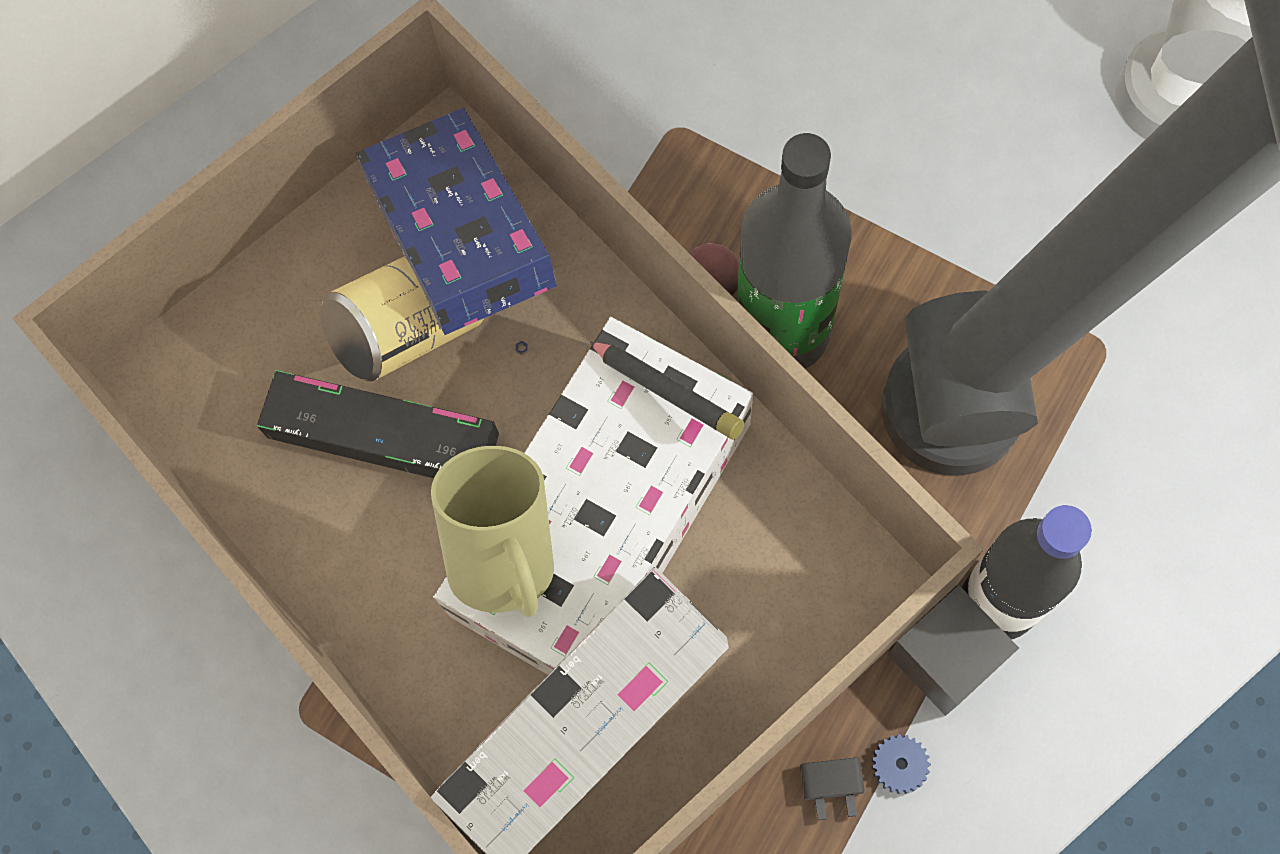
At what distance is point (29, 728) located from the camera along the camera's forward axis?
2127 millimetres

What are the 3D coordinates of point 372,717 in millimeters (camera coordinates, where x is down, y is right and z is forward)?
(206, -190, 1123)

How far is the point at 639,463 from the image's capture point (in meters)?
1.149

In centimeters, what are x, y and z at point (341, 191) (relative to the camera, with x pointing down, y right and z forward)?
(-19.6, -24.8, 131.2)

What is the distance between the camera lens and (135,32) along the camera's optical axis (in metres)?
1.247

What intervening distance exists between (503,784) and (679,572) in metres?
0.240

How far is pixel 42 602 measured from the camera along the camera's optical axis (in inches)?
48.08

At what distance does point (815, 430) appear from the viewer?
46.20 inches

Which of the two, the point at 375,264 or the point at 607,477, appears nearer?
the point at 607,477

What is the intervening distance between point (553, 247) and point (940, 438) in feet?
1.170

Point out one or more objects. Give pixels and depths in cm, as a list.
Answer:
- block (952, 650): 112.2 cm
- can (382, 322): 116.7 cm

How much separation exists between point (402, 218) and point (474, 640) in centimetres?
32.3

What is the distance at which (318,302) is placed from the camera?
4.210 ft

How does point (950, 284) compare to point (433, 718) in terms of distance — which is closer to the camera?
point (433, 718)

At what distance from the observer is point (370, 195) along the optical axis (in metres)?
1.310

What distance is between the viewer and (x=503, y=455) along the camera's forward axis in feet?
3.533

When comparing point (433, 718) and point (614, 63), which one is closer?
point (433, 718)

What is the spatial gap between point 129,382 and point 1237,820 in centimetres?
150.4
